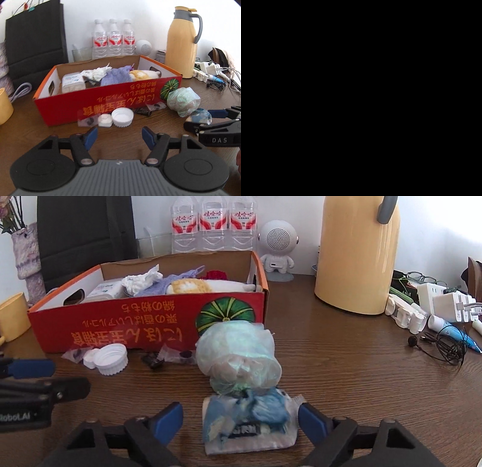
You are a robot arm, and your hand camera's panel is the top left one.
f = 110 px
In reality, the smaller white lid at 105,120 is 0.027 metres wide.
Of the purple cloth at 116,77 and the tissue pack at 73,83, the one sitting further away is the purple cloth.
The distance separating the red cardboard box at 105,102 and the purple cloth at 116,77 is roughly 0.128 metres.
